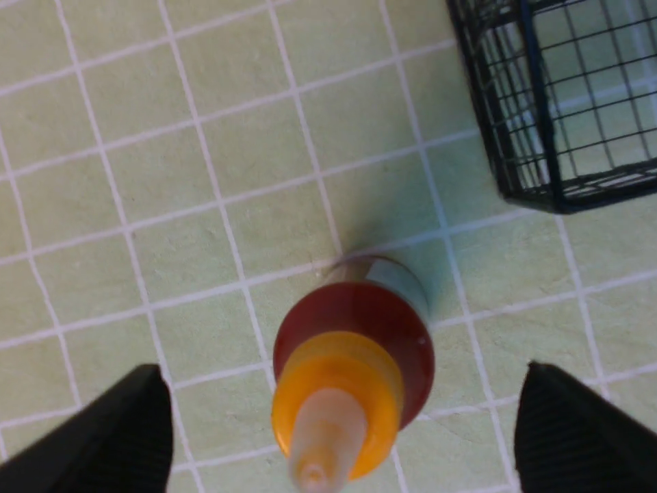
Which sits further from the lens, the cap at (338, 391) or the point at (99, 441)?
Looks like the cap at (338, 391).

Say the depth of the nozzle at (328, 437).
About 120 mm from the camera.

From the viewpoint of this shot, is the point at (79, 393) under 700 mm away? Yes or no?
yes

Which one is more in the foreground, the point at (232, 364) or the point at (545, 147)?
That would be the point at (545, 147).

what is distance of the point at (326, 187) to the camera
It's roughly 277 mm from the lens.

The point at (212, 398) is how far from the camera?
The point at (212, 398) sits about 292 mm away.

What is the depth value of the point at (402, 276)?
About 238 mm from the camera.

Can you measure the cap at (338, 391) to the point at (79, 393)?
Somewhere around 213 mm.

